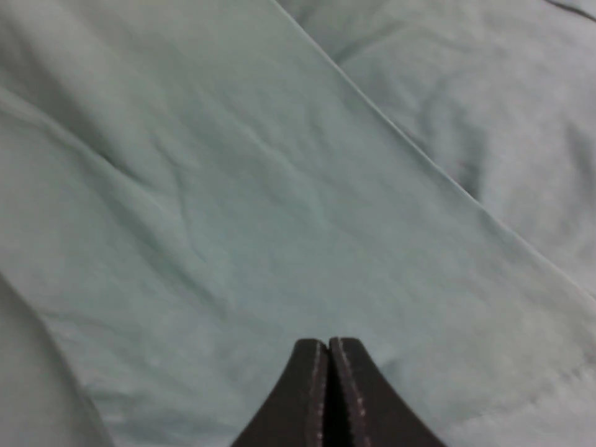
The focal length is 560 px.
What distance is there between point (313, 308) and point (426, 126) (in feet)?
0.385

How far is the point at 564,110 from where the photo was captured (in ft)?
1.015

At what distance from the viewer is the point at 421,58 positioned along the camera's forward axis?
32.0cm

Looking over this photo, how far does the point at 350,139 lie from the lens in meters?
0.308

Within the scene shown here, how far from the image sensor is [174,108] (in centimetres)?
31.5

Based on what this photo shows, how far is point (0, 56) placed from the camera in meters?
0.315

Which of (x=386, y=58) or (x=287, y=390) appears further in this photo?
(x=386, y=58)

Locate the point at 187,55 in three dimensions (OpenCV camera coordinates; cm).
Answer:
(-6.2, -9.5, 32.3)

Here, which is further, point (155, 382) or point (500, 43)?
point (500, 43)

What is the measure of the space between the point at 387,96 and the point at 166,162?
127 millimetres

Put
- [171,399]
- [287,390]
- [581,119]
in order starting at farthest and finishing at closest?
[581,119]
[171,399]
[287,390]

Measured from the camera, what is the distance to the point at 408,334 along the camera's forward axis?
0.281 m

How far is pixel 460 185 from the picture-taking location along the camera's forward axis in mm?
300

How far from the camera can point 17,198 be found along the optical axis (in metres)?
0.306

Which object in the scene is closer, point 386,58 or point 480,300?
point 480,300

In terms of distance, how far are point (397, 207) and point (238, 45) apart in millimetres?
130

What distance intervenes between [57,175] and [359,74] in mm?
174

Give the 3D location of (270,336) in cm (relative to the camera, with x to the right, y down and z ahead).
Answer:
(-1.4, 5.7, 28.3)

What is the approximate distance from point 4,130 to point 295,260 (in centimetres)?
17.4

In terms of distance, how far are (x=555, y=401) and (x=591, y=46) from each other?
197 millimetres

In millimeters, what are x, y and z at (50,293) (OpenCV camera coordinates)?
(-127, 36, 292)

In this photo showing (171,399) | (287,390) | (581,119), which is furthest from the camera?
(581,119)

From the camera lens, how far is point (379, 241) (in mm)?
293
